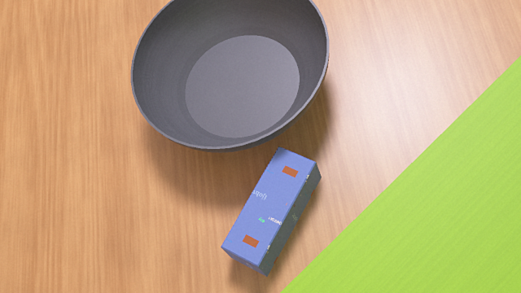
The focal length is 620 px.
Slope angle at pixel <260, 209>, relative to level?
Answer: 0 deg
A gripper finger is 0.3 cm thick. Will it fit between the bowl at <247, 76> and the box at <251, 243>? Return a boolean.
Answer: true
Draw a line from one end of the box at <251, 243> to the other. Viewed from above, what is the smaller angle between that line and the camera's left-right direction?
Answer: 60 deg
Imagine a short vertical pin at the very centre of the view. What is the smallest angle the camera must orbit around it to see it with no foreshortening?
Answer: 62 deg
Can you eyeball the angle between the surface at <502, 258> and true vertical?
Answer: 90 deg
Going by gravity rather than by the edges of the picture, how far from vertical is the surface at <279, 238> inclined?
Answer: 0 deg
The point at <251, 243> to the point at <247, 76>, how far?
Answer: 13.7 cm
